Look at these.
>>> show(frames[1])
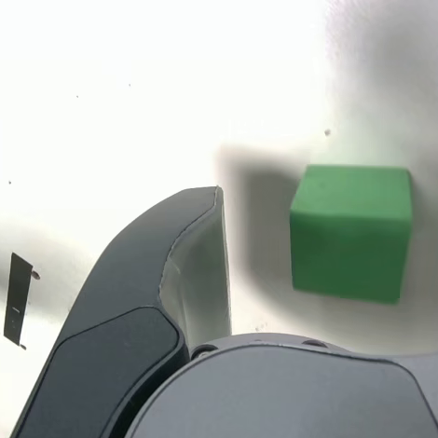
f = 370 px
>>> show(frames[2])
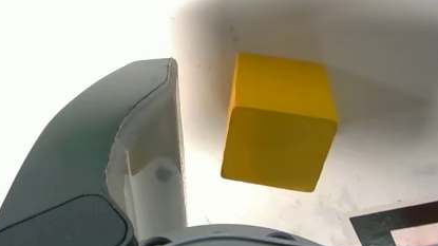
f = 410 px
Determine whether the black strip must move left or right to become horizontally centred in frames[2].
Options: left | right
left
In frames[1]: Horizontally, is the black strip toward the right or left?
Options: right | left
left
